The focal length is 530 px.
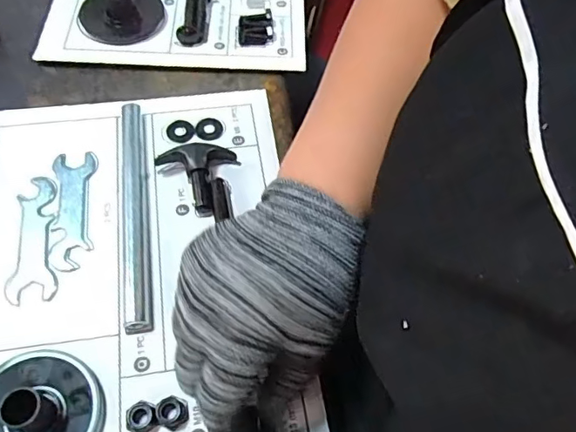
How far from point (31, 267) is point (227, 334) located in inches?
7.17

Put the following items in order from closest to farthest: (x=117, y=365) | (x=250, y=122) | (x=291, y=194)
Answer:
(x=291, y=194), (x=117, y=365), (x=250, y=122)

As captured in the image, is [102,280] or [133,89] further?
[133,89]

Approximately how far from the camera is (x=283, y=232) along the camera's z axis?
25.6 cm

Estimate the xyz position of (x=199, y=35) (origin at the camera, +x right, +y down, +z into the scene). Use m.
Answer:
(-0.077, -0.157, 0.460)

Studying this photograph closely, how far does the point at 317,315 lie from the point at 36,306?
195 millimetres

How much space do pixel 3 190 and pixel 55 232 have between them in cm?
5.6

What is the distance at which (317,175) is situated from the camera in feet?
0.890

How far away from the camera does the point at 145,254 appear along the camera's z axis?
357mm

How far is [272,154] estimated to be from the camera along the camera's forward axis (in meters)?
0.410

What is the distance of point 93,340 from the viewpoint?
32.4cm

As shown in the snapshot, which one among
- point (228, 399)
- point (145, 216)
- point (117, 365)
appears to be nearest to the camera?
point (228, 399)

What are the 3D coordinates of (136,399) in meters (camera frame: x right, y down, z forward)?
(-0.088, 0.107, 0.309)

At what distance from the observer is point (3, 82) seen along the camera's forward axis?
43.3cm

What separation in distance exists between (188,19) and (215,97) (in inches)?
3.63

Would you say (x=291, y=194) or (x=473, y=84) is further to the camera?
(x=291, y=194)

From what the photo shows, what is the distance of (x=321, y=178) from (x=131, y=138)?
191 mm

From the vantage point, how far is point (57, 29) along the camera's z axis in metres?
0.467

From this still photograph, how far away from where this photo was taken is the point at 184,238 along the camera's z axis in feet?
1.205

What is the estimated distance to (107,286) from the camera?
0.343m

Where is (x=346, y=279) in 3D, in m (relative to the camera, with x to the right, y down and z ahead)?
(0.028, 0.031, 0.257)

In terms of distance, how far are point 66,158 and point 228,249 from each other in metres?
0.199

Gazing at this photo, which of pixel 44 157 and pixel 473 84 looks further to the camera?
pixel 44 157
